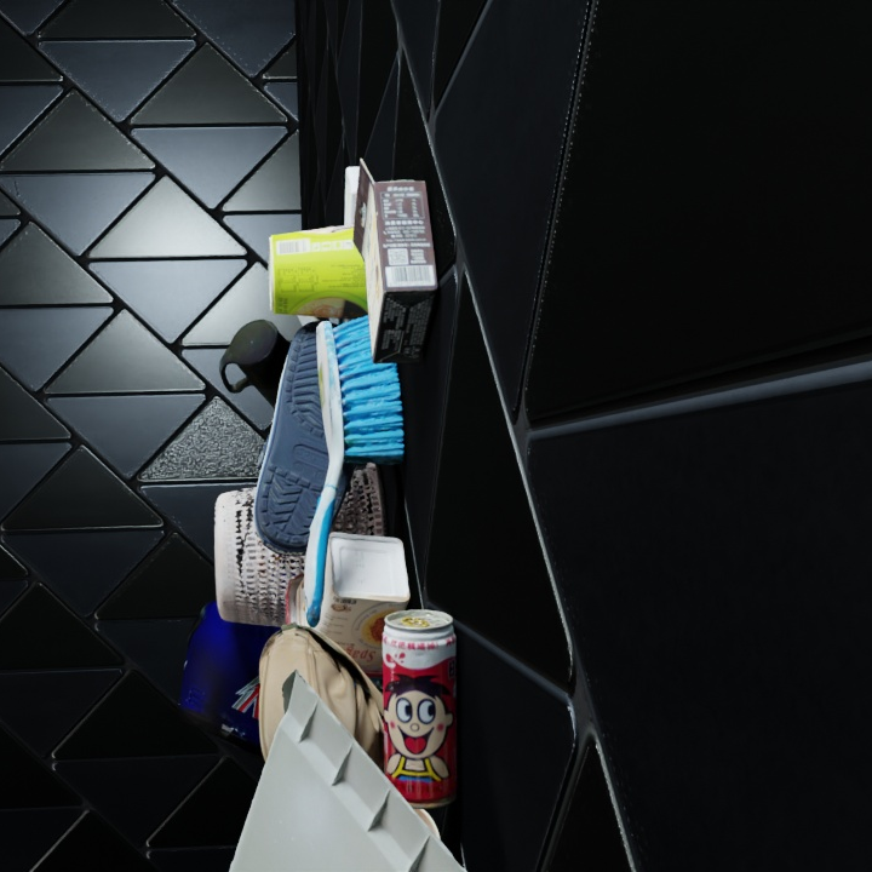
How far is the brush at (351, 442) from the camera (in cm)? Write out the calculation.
Opposite edges: (330, 322), (316, 626)
Real size parallel to the image plane ≈ 28.7 cm
Size in the image = √((330 − 316)² + (626 − 322)²) = 304 px
Focal length ≈ 1110 px
Distance = focal length × real size ÷ size in the image = 1110 × 28.7 ÷ 304 = 104.8 cm
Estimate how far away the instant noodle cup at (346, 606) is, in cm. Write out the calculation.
Opposite edges: (372, 536), (373, 676)
Real size parallel to the image plane ≈ 13.9 cm
Size in the image = √((373 − 372)² + (676 − 536)²) = 140 px
Distance = focal length × real size ÷ size in the image = 1110 × 13.9 ÷ 140 = 110.2 cm
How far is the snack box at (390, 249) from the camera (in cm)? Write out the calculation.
Opposite edges: (361, 159), (387, 363)
Real size parallel to the image plane ≈ 16.5 cm
Size in the image = √((387 − 361)² + (363 − 159)²) = 206 px
Distance = focal length × real size ÷ size in the image = 1110 × 16.5 ÷ 206 = 88.9 cm
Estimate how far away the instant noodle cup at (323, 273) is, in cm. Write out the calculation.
Opposite edges: (269, 273), (365, 273)
Real size parallel to the image plane ≈ 9.9 cm
Size in the image = 365 − 269 = 96 px
Distance = focal length × real size ÷ size in the image = 1110 × 9.9 ÷ 96 = 114.5 cm
